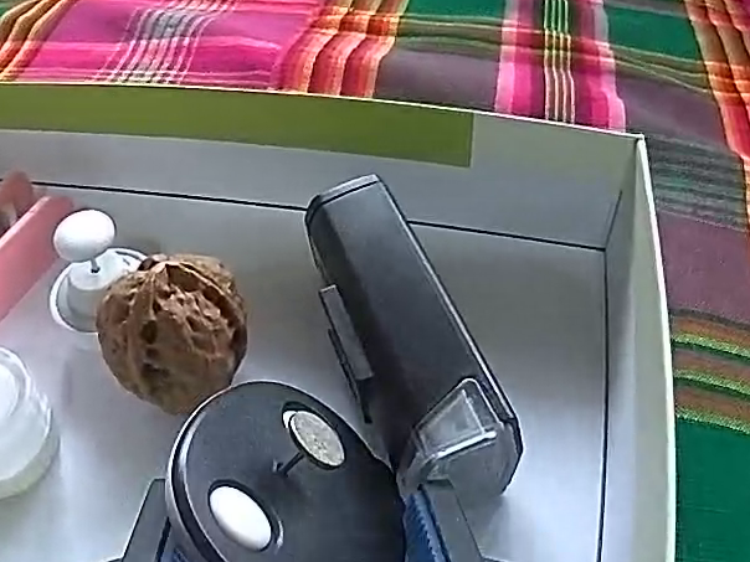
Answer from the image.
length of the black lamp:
68 millimeters
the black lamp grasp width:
18 millimeters
